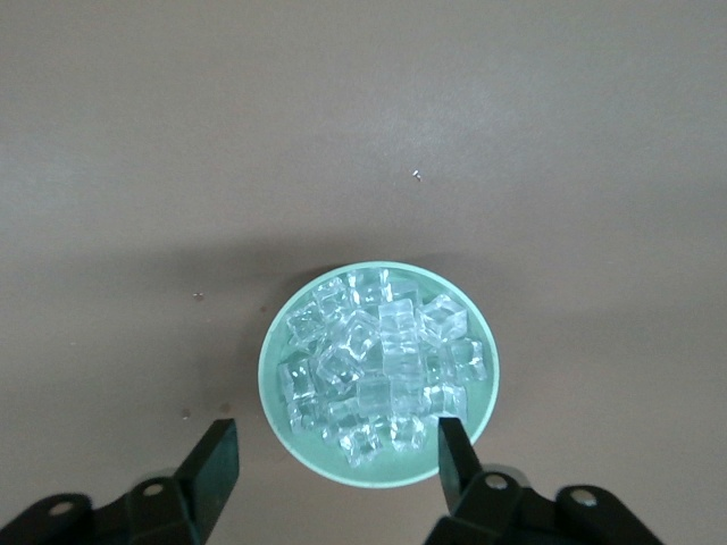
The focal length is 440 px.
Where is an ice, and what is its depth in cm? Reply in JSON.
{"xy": [443, 318], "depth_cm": 24.9}
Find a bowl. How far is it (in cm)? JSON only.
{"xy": [392, 468], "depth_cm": 26.3}
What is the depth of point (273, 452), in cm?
31.1
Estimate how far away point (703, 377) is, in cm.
30.3
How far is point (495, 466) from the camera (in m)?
0.313
